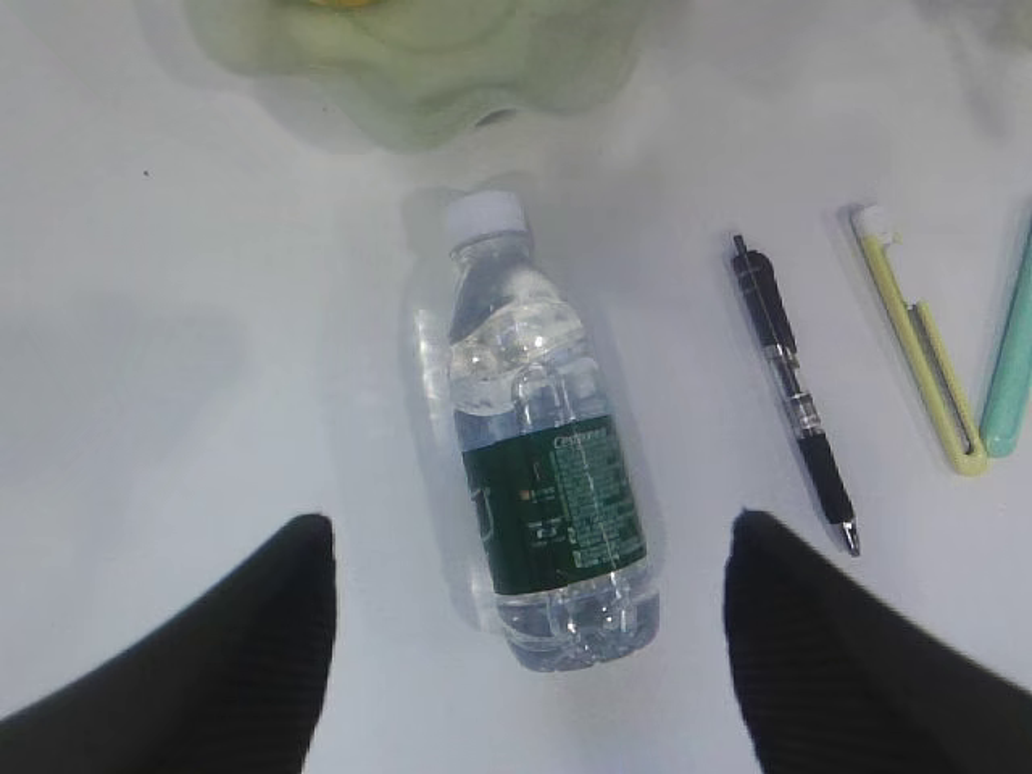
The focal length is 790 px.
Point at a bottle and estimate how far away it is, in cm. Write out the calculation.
Pixel: (545, 468)
Opposite edges: (480, 192), (592, 663)
Apparent span = √((592 - 480)² + (663 - 192)²) = 484 px
True span ≈ 17.5 cm
Distance from the camera = focal length · true span / apparent span = 790 · 17.5 / 484 = 28.6 cm
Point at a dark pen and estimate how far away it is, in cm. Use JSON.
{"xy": [753, 270], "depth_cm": 34.8}
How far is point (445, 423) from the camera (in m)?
0.330
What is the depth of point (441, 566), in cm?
32.1
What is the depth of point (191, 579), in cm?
30.9
